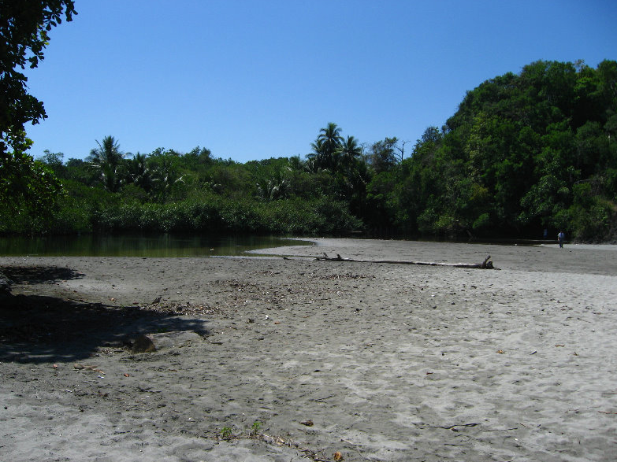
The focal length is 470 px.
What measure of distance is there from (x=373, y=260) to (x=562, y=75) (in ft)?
155

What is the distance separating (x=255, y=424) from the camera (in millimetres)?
4350

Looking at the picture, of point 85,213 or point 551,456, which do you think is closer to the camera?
point 551,456

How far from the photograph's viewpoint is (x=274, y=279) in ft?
48.5

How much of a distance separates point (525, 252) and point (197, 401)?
2817 cm

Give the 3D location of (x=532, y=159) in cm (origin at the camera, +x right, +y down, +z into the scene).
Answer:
(2432, -779, 5089)

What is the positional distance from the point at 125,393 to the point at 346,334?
12.8ft

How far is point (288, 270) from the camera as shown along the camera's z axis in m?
17.4

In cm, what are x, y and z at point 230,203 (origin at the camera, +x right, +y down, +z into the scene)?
(-896, -317, 5382)

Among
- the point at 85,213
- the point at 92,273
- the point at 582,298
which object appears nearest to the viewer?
the point at 582,298

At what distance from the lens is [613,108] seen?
5017 cm

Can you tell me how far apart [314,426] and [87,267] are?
1540cm

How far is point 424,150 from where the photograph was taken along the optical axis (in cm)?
6650

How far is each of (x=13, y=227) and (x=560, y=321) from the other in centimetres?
4030

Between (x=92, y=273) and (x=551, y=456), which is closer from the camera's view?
(x=551, y=456)

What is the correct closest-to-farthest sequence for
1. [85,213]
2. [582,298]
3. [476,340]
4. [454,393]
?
[454,393] → [476,340] → [582,298] → [85,213]

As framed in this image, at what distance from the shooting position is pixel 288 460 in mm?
3784

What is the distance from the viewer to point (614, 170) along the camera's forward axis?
4345 centimetres

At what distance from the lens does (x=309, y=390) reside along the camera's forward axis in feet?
17.9

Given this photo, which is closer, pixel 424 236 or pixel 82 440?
pixel 82 440

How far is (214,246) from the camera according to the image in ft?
109

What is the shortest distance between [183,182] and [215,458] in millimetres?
64610

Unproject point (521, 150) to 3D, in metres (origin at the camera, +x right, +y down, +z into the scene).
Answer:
(23.49, -8.88, 51.71)
